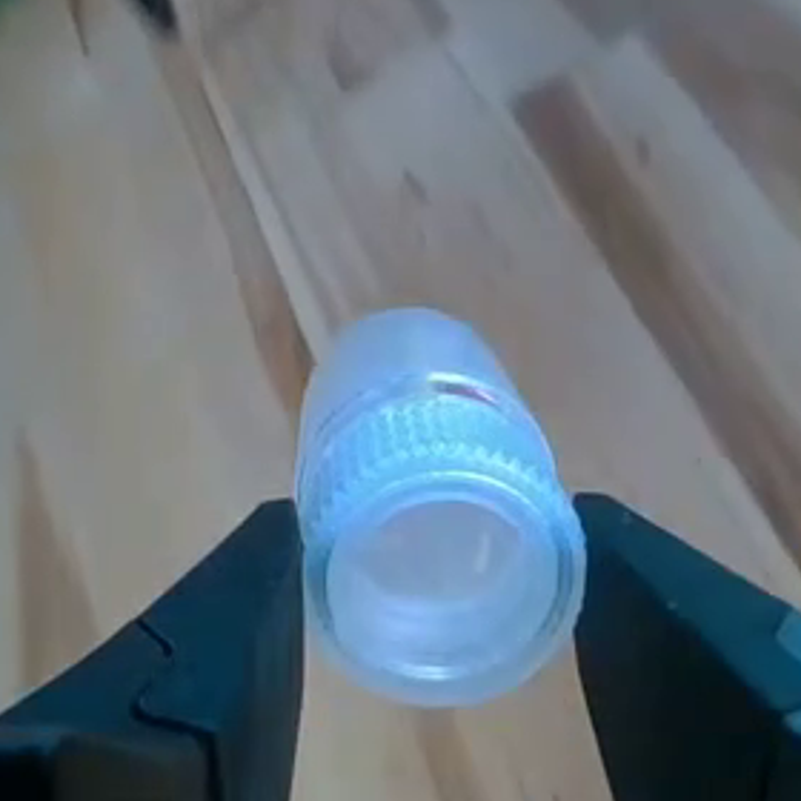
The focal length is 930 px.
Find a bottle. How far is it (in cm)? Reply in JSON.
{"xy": [439, 522], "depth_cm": 9.4}
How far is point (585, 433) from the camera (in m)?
0.24
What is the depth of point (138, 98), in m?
0.36
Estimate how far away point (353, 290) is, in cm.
28.5
